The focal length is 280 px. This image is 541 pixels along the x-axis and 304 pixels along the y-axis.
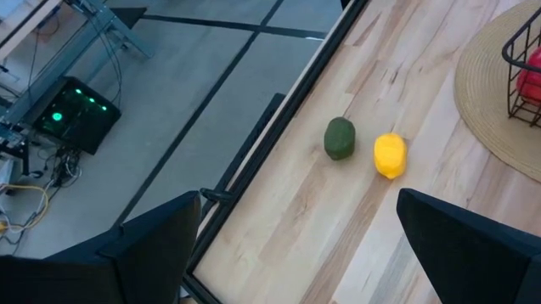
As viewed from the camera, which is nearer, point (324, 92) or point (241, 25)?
point (324, 92)

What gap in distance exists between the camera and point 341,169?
464 millimetres

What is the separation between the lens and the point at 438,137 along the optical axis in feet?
1.378

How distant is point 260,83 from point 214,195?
1.572 m

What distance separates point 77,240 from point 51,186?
2.737ft

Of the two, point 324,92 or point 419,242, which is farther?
point 324,92

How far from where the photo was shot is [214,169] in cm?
177.5

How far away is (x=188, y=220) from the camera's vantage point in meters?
0.095

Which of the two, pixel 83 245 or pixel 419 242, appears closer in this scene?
pixel 83 245

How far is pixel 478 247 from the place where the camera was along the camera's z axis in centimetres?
6.9

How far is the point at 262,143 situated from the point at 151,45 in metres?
3.055

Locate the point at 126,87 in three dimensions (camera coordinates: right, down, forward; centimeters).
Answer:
(-147.9, -67.0, 284.1)

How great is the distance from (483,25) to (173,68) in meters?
2.562

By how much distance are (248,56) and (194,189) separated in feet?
3.703

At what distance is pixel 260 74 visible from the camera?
6.628 ft

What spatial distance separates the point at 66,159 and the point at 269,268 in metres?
2.893

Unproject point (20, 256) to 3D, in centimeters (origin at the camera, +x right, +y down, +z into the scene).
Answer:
(-206.5, 86.1, 226.9)

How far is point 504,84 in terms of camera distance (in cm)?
41.5

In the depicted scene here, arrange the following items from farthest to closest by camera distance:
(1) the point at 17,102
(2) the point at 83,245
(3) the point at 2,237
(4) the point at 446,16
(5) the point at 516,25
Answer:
(3) the point at 2,237
(1) the point at 17,102
(4) the point at 446,16
(5) the point at 516,25
(2) the point at 83,245

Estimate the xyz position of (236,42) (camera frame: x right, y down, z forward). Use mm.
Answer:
(-289, -931, 2352)

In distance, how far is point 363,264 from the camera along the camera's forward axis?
382 millimetres

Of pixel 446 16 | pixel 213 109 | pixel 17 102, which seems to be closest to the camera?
pixel 446 16

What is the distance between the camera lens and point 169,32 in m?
3.022
